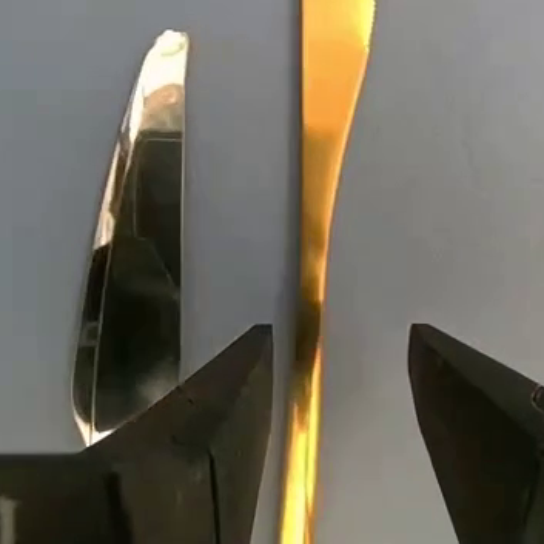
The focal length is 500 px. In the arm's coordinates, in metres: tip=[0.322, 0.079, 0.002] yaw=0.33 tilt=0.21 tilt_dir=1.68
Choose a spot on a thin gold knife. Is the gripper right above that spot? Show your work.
Thin gold knife: pixel (321, 177)
Spot straight below the gripper: (345, 334)
Error right in the image ≈ -0.007 m
Error up in the image ≈ 0.037 m
Image right, in the arm's axes = (cos(yaw), sin(yaw)) = (cos(0.33), sin(0.33)) = (0.946, 0.324)
Image up, in the arm's axes = (-sin(yaw), cos(yaw)) = (-0.324, 0.946)
Move = error right · image right + error up · image up = -0.007 · (0.946, 0.324) + 0.037 · (-0.324, 0.946) = (-0.019, 0.033) m
Goal = tip + move = (0.322, 0.079) + (-0.019, 0.033) = (0.303, 0.112) m
Length of the move = √((-0.019)² + 0.033²) = 0.038 m
Lined up (within 0.02 m)? 0.038 ≥ 0.02, so no
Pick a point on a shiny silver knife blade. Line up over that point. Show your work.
Shiny silver knife blade: pixel (133, 238)
Spot straight below the gripper: (345, 334)
Error right in the image ≈ -0.049 m
Error up in the image ≈ 0.024 m
Image right, in the arm's axes = (cos(yaw), sin(yaw)) = (cos(0.33), sin(0.33)) = (0.946, 0.324)
Image up, in the arm's axes = (-sin(yaw), cos(yaw)) = (-0.324, 0.946)
Move = error right · image right + error up · image up = -0.049 · (0.946, 0.324) + 0.024 · (-0.324, 0.946) = (-0.054, 0.007) m
Goal = tip + move = (0.322, 0.079) + (-0.054, 0.007) = (0.268, 0.086) m
Length of the move = √((-0.054)² + 0.007²) = 0.054 m
Already lined up (within 0.02 m)? 0.054 ≥ 0.02, so no
